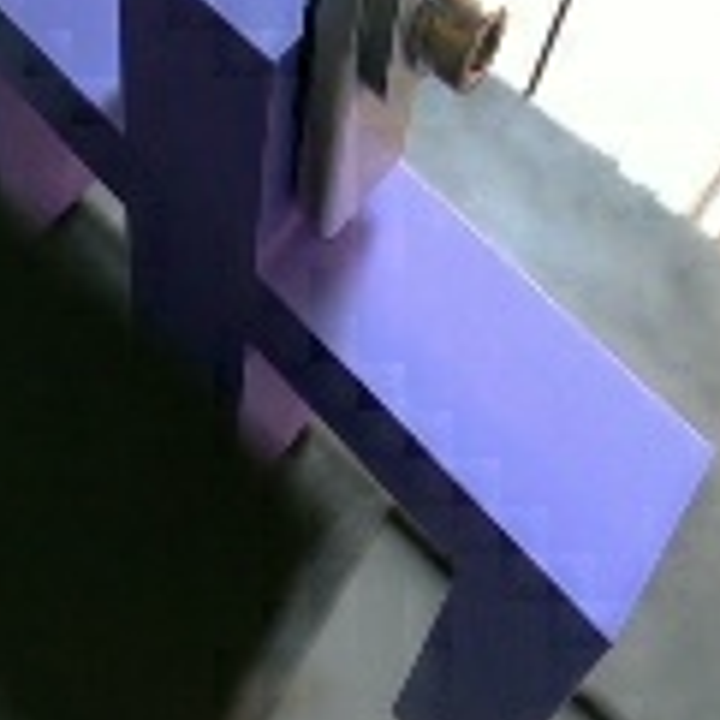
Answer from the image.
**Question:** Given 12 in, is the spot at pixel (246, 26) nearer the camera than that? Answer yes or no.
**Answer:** yes

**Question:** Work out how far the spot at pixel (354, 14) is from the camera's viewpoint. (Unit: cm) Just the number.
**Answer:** 11.2

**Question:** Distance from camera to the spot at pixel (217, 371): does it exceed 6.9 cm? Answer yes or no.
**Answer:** yes

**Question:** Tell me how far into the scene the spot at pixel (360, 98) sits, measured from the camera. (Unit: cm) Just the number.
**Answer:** 12.2

